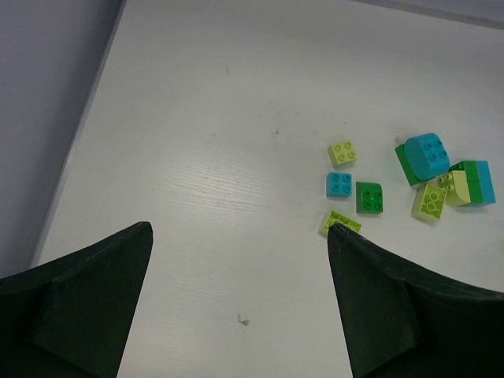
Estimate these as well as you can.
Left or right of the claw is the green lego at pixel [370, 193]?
I'm going with right.

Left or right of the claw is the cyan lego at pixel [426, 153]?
I'm going with right.

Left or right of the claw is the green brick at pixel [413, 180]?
I'm going with right.

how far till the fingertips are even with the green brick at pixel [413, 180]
22.0 cm or so.

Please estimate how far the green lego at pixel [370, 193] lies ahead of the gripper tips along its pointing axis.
Roughly 19.4 cm ahead of the tips.

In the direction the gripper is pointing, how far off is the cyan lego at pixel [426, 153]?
I'd say 22.5 cm.

